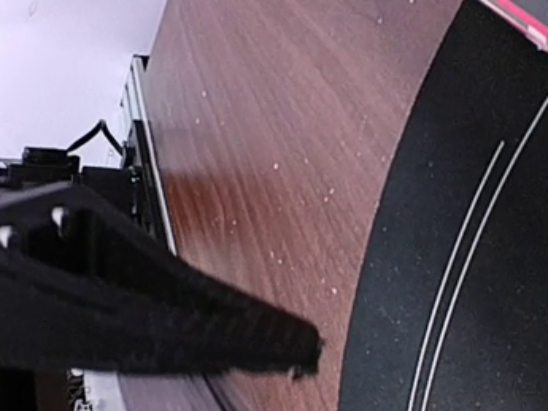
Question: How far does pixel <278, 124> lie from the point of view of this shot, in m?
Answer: 0.297 metres

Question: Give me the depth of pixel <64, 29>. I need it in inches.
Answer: 23.7 inches

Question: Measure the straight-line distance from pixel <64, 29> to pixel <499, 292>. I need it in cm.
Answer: 60.4 centimetres

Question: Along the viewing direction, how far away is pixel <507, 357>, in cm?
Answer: 14.8 centimetres

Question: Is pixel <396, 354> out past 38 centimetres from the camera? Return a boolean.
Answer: false

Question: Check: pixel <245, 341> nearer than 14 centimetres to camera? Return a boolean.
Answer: true

